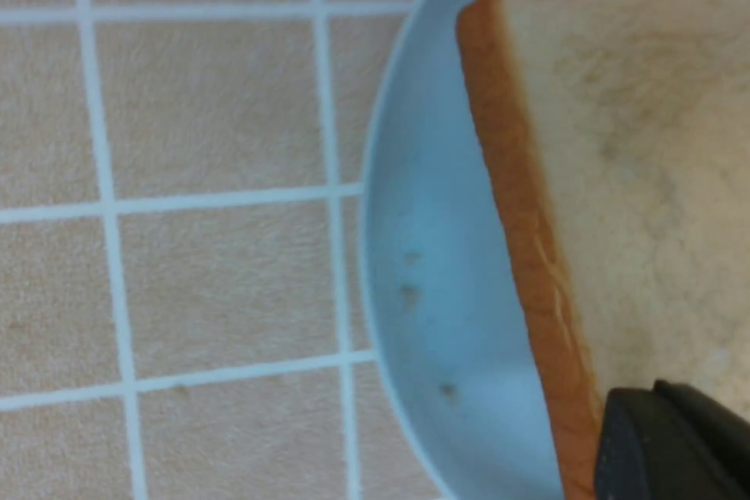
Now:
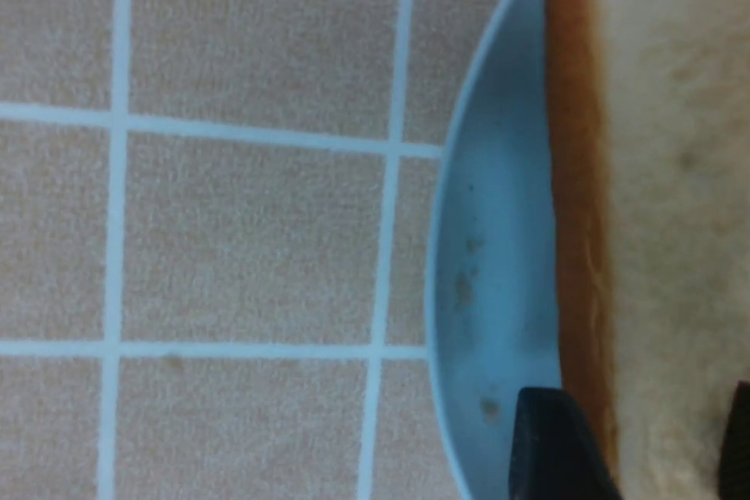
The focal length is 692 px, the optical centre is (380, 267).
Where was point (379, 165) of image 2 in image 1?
[324, 206]
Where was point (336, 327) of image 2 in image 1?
[308, 343]
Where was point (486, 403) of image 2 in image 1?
[444, 387]
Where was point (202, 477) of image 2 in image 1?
[218, 480]
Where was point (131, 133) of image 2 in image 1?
[119, 215]
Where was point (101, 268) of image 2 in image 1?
[112, 324]
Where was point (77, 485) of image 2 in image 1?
[119, 499]
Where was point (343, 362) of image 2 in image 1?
[318, 371]
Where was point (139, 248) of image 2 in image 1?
[139, 304]
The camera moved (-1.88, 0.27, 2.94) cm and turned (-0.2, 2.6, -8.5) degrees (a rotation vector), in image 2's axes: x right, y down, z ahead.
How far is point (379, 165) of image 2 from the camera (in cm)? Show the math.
Same point in image 1: (324, 206)
Lens distortion: small
Without the rotation = (324, 206) rotated by (0.2, -2.6, 8.5) degrees = (302, 193)
Disparity in x = 302 - 379 = -77 px
Pixels from centre = 302 - 380 = -78 px
Depth = (focal length * move right - pixels from centre * move ahead) / disparity = (692 * (-1.88) - (-78) * 2.94) / (-77) = (-1300.96 - (-229.32)) / (-77) = -1071.64 / (-77) = 13.9 cm
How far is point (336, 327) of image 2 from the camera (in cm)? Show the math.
Same point in image 1: (308, 343)
Lens distortion: small
Without the rotation = (308, 343) rotated by (0.2, -2.6, 8.5) degrees = (266, 327)
Disparity in x = 266 - 336 = -70 px
Pixels from centre = 266 - 380 = -114 px
Depth = (focal length * move right - pixels from centre * move ahead) / disparity = (692 * (-1.88) - (-114) * 2.94) / (-70) = (-1300.96 - (-335.16)) / (-70) = -965.8 / (-70) = 13.8 cm
